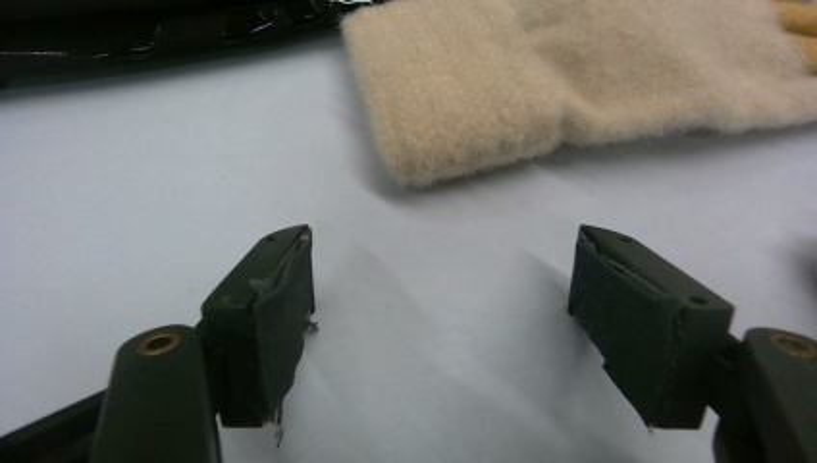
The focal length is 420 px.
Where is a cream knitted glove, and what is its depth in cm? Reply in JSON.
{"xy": [500, 80], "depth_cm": 11.7}
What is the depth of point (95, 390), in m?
0.096
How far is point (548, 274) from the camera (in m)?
0.109
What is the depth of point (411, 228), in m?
0.116
